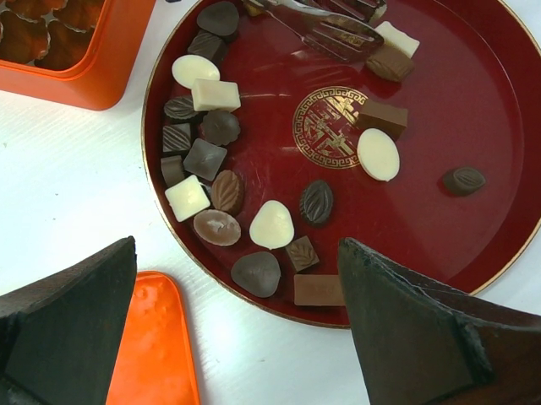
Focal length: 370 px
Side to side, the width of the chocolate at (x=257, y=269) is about 32mm.
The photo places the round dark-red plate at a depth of 284mm.
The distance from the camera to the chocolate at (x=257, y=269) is 256mm.
